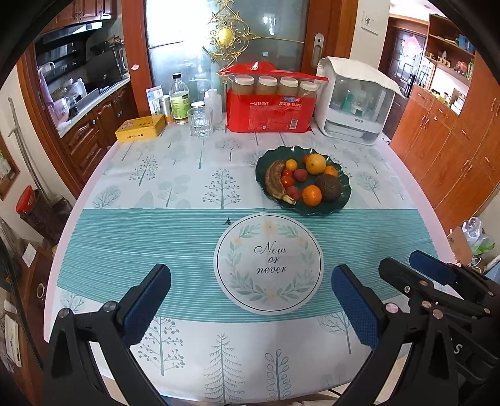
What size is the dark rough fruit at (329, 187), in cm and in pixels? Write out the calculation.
Real size ≈ 6.3 cm
Endpoints: (323, 174), (336, 200)
Size in pixels = sqrt((336 - 323)^2 + (200 - 174)^2) = 29 px
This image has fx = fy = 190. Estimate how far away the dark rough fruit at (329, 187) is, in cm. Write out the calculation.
Distance from the camera = focal length * real size / size in pixels = 190 * 6.3 / 29 = 41.3 cm
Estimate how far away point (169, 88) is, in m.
0.62
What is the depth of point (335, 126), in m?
0.59
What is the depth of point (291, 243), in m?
0.36
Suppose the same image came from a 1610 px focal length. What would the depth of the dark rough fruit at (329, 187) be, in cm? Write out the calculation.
Distance from the camera = focal length * real size / size in pixels = 1610 * 6.3 / 29 = 349.8 cm
